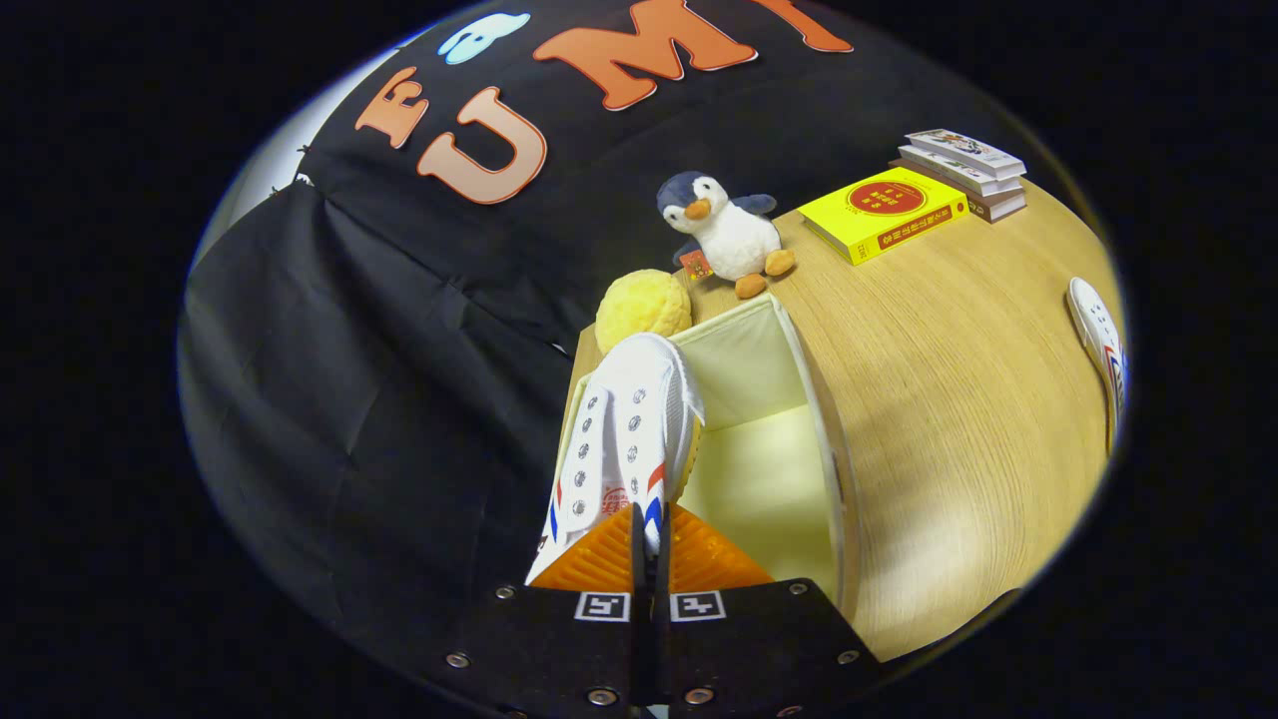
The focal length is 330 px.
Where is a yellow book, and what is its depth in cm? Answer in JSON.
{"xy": [876, 213], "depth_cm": 33.7}
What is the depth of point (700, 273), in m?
0.484
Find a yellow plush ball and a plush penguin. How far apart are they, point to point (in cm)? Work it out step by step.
Yellow plush ball: pixel (645, 306), depth ~ 44.4 cm
Plush penguin: pixel (739, 241), depth ~ 41.0 cm
Offset in the image plane ~ 16.6 cm
Depth offset = 44.4 - 41.0 = 3.4 cm
Straight-line distance = sqrt(offset in the image plane**2 + depth offset**2) = sqrt(16.6**2 + 3.4**2) = 16.9 cm
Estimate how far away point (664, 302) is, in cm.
44.5
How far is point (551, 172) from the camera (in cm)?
56.5
